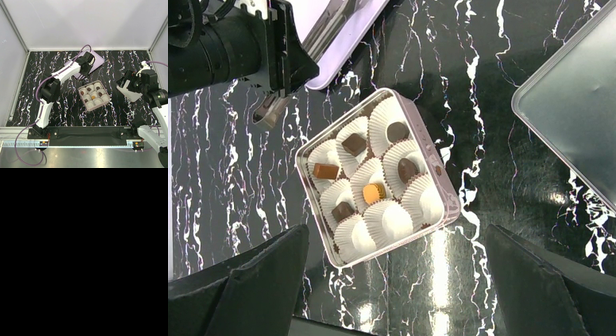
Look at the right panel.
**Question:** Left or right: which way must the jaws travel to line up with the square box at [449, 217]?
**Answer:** Right

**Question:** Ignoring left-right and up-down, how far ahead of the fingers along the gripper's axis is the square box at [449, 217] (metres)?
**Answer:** 0.129 m

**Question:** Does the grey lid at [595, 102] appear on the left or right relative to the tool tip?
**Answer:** Right

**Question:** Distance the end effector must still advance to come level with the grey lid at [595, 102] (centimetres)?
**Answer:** 19.5 cm

